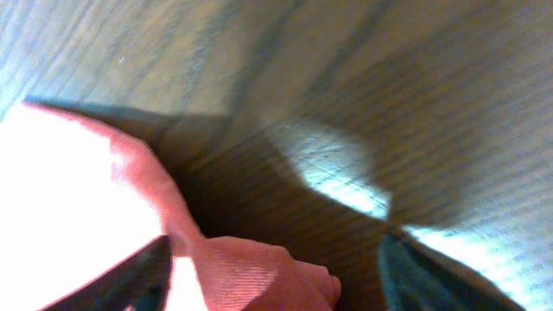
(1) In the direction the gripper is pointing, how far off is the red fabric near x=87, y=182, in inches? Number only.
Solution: 1.9
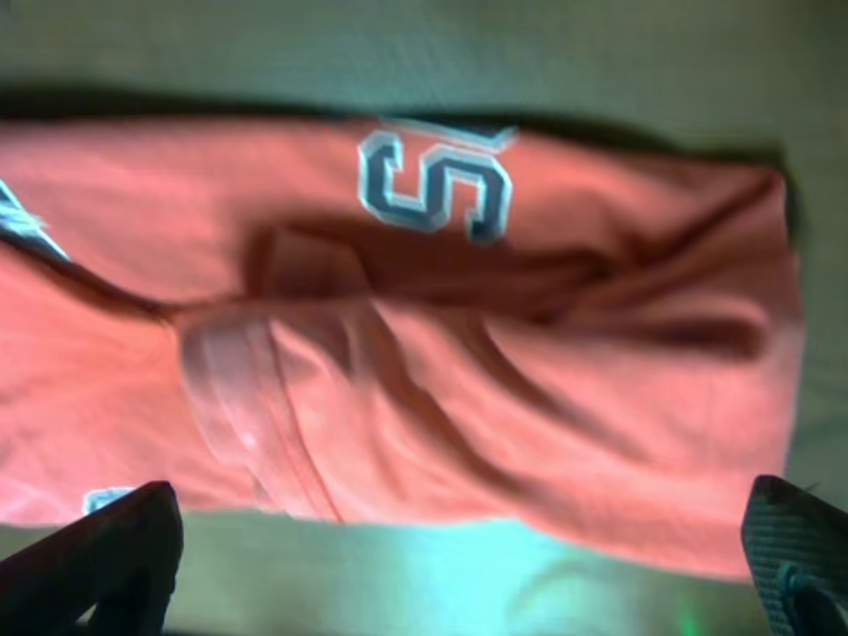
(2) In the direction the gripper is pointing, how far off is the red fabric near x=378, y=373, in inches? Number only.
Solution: 3.3
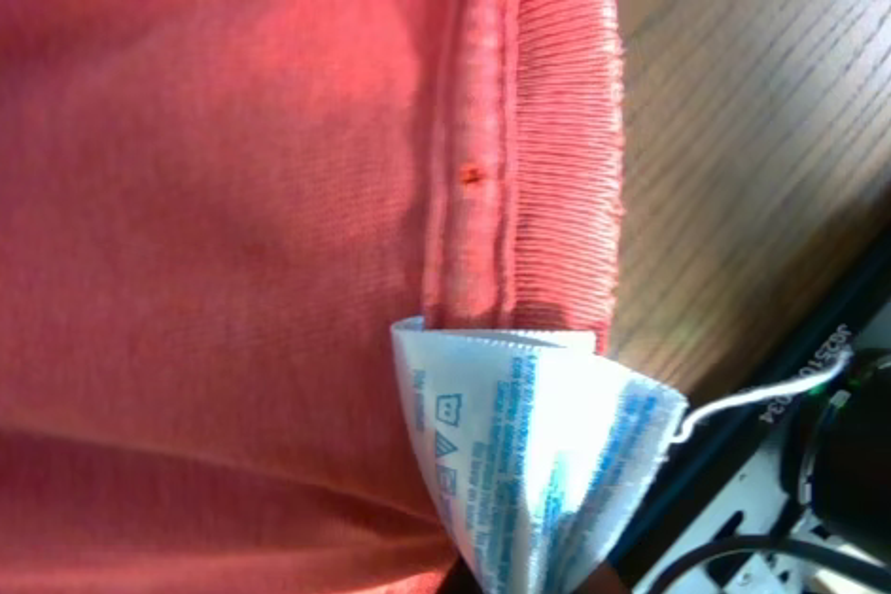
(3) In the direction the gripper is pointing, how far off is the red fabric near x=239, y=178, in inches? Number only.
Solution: 2.5
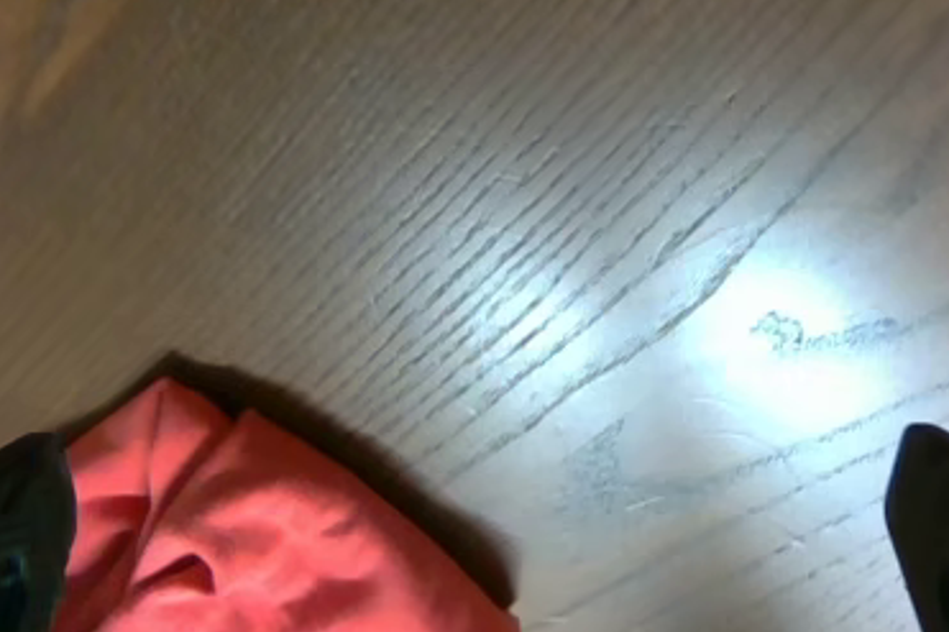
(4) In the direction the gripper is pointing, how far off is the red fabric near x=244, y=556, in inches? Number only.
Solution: 3.9
